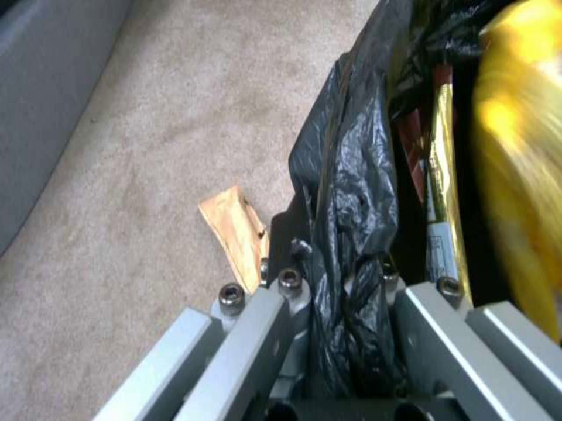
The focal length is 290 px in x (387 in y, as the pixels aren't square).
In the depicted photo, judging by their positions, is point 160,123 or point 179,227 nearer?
point 179,227

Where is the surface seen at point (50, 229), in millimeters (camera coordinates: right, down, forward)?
(-418, 25, 510)

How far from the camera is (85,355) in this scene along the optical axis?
0.41 m

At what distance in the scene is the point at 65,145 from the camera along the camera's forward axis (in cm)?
59.0

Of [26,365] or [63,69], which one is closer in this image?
[26,365]

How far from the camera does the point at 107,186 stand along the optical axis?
545 millimetres

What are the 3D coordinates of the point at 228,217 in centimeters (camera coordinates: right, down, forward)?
(-7.7, 0.6, 43.0)

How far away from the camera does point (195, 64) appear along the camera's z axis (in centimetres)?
68.8

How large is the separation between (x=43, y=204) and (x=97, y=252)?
0.16 m

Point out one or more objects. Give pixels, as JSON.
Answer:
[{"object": "black bag", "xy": [345, 193]}]

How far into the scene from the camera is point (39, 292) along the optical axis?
458 mm

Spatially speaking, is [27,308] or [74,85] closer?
[27,308]

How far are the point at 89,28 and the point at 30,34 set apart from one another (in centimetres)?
15.8

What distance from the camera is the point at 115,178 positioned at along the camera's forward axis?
21.73 inches

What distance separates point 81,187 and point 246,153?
32.7 centimetres

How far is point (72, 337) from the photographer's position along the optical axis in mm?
423

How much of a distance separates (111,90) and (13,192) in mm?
272

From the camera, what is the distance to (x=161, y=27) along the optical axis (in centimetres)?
77.3
